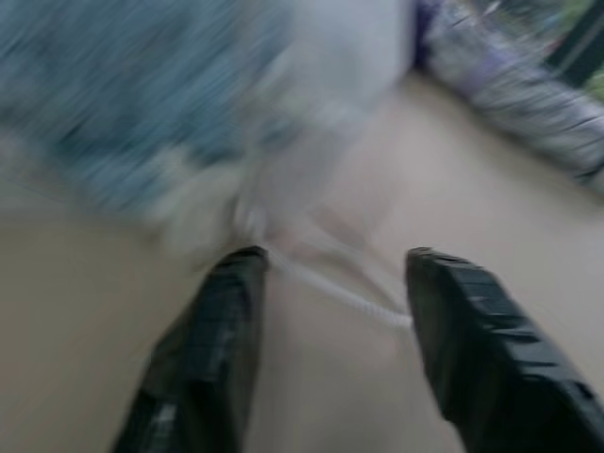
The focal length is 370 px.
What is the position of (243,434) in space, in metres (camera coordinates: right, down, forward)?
(-0.010, 0.038, 0.068)

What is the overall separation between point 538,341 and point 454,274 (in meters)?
0.019

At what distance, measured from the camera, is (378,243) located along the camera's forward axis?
0.147 m

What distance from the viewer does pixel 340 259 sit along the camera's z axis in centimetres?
13.3

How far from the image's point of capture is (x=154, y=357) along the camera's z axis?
62 millimetres

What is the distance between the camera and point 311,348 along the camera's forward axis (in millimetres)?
101

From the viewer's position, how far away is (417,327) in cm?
9.0

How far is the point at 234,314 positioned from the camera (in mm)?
65

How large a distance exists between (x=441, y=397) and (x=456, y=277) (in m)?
0.026

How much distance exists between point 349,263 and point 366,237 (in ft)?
0.062

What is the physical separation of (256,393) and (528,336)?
5.8cm

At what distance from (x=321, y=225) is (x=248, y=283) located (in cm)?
7.3

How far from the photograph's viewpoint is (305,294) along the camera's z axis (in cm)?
11.5

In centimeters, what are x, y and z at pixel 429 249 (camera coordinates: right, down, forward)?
(3.4, 0.6, 9.5)

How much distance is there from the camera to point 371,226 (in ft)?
0.502

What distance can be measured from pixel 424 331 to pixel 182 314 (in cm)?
5.5

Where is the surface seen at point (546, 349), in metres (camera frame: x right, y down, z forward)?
(0.041, 0.021, 0.061)

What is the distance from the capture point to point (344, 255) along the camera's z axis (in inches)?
5.33
